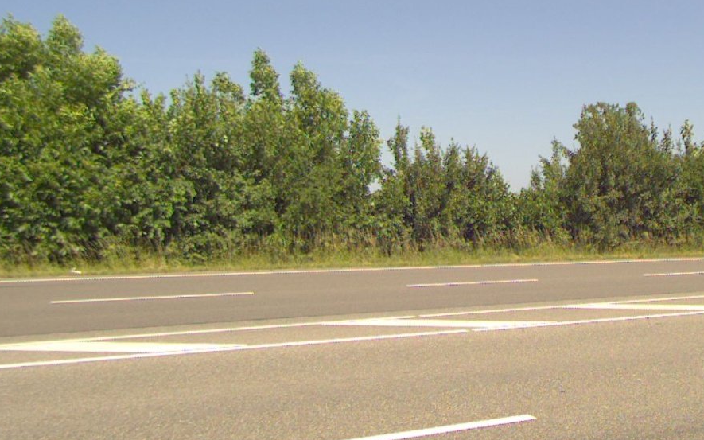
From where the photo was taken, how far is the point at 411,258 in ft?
66.4

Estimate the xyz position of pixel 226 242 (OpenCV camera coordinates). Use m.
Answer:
(-3.08, 0.53, 20.51)

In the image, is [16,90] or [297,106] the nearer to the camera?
[16,90]

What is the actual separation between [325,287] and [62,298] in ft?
12.8

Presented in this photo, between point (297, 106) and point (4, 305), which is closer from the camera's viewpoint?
point (4, 305)

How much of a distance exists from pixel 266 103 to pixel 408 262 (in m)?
8.53

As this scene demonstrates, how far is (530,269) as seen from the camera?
1676 centimetres

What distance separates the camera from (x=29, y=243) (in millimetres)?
18684

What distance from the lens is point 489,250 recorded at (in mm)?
22874

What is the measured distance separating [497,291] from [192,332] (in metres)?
5.63

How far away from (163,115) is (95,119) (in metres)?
1.79

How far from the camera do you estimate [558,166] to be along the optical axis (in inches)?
1072

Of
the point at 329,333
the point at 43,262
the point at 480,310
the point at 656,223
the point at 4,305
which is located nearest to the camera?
the point at 329,333

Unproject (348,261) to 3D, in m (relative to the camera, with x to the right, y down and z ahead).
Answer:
(-0.02, 0.94, 18.72)

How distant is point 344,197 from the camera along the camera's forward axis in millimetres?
22495

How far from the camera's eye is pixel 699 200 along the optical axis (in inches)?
1084

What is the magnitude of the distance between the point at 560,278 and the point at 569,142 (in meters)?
12.7

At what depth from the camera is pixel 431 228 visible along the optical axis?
81.1 ft

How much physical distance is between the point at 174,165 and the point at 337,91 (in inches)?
255

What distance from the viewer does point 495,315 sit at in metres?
10.2

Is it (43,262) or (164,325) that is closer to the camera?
(164,325)

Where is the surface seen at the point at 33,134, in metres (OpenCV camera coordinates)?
(-7.01, -1.87, 18.74)

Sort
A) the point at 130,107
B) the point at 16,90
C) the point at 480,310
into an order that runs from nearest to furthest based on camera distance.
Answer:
the point at 480,310 → the point at 16,90 → the point at 130,107
